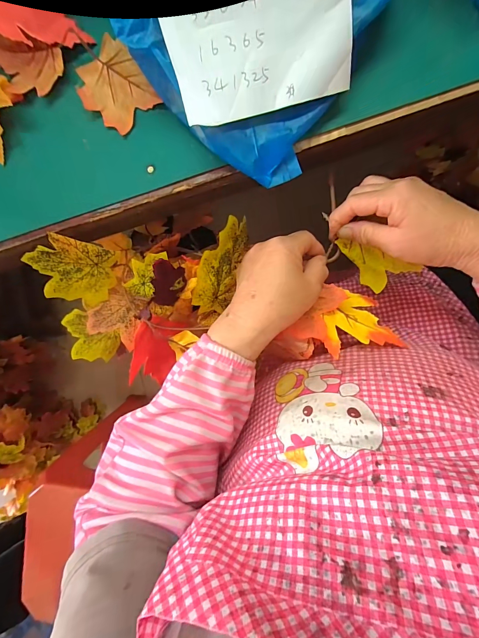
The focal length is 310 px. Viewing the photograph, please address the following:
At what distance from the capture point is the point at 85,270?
1.069 ft

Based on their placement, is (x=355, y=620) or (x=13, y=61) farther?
(x=13, y=61)

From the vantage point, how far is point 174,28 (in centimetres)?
22.6

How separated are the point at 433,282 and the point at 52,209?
17.96 inches

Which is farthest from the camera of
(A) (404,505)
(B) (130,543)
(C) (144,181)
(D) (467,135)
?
(D) (467,135)

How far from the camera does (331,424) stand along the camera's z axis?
22.8 centimetres

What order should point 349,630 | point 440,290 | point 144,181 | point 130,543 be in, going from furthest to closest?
point 440,290 > point 144,181 > point 130,543 > point 349,630

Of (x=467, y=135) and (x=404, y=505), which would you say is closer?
(x=404, y=505)

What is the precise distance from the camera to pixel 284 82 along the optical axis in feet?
0.808

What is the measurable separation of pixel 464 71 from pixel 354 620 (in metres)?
0.393

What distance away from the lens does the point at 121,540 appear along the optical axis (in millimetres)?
223

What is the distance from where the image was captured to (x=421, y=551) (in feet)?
0.439

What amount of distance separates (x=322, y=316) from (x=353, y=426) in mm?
114

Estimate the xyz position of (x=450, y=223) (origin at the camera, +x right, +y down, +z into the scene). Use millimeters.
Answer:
(165, -75, 243)

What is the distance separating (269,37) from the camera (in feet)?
0.767

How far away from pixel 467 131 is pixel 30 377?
1506 millimetres

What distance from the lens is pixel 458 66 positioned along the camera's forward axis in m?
0.267

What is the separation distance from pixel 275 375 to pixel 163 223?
0.258 meters

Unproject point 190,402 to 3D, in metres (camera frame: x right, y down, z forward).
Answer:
(-0.040, 0.067, 0.249)

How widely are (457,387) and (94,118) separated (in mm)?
404

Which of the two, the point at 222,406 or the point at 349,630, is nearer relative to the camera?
the point at 349,630

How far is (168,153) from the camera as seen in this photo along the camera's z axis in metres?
0.295

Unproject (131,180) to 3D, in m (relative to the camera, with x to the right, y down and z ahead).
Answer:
(-0.105, -0.135, 0.302)
